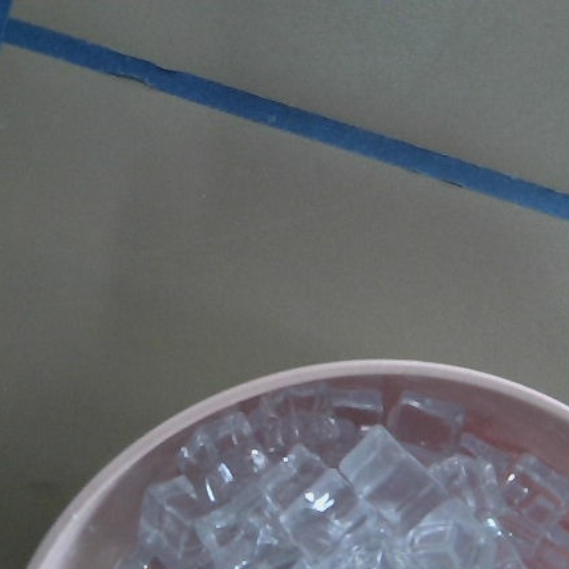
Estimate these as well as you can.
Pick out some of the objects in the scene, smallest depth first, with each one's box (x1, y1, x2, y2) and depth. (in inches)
clear plastic ice cube: [280, 470, 379, 560], 7.2 in
clear plastic ice cube: [340, 426, 446, 533], 7.5 in
clear plastic ice cube: [257, 444, 328, 512], 7.5 in
clear plastic ice cube: [430, 454, 507, 515], 7.7 in
clear plastic ice cube: [178, 411, 269, 504], 7.9 in
clear plastic ice cube: [459, 431, 513, 480], 8.2 in
clear plastic ice cube: [328, 387, 383, 427], 8.2 in
clear plastic ice cube: [386, 390, 466, 454], 8.4 in

